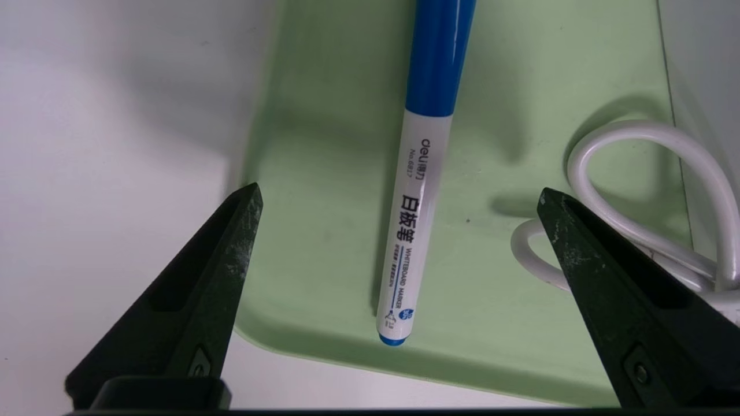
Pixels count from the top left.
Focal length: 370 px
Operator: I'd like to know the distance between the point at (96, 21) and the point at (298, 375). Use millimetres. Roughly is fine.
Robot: 179
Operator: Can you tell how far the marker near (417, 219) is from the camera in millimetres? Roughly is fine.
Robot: 132
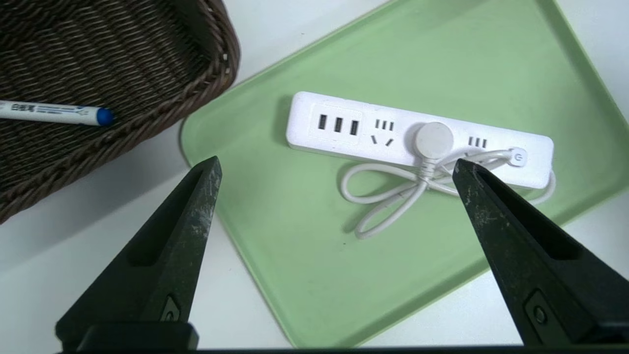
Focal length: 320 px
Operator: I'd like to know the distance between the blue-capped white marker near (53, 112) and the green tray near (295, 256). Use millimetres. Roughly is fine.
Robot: 252
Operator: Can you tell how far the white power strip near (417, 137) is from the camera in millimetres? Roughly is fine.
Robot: 266
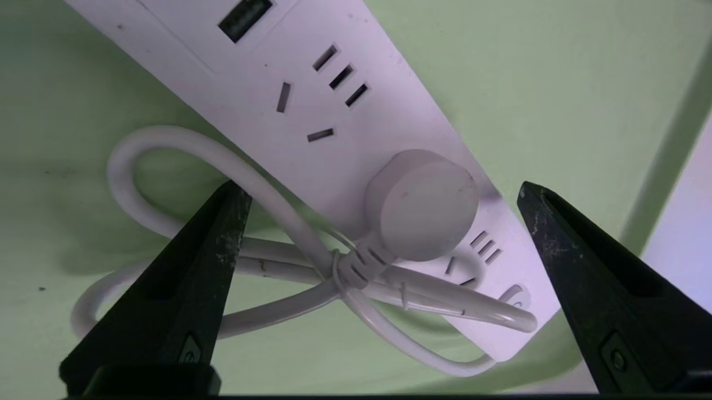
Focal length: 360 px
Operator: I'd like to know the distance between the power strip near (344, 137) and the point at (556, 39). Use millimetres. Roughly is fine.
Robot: 109
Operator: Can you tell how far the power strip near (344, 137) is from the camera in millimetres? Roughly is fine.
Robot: 96
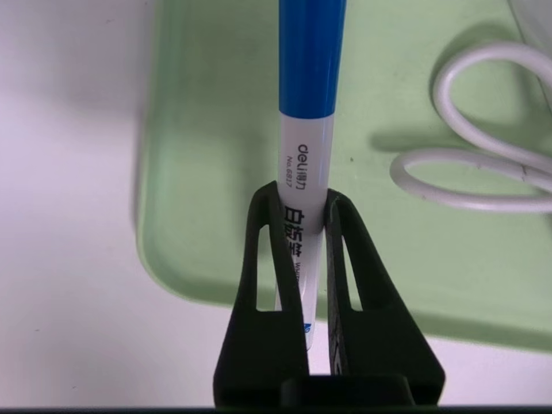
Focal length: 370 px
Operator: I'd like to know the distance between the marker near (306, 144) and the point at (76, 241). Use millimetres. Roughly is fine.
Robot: 132
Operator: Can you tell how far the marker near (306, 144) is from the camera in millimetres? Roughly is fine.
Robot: 121
